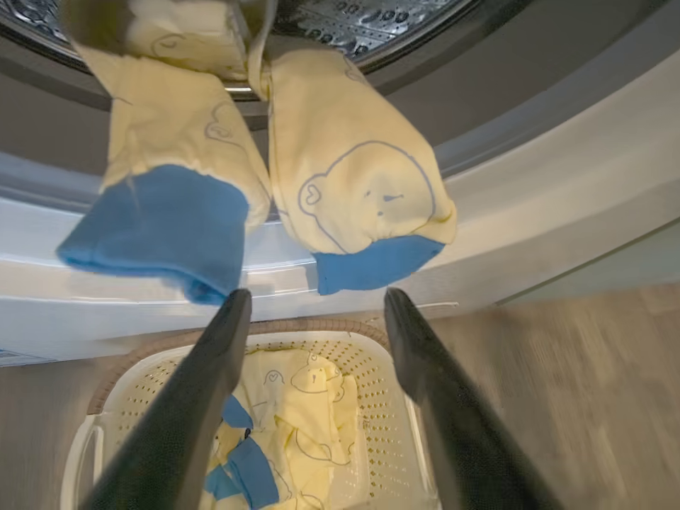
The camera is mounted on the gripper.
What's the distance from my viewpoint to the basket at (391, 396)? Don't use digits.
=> Thirty-five centimetres.
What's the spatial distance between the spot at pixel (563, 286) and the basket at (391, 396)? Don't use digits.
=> Twenty-two centimetres.
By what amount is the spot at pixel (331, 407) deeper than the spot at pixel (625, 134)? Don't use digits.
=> Twenty-four centimetres.
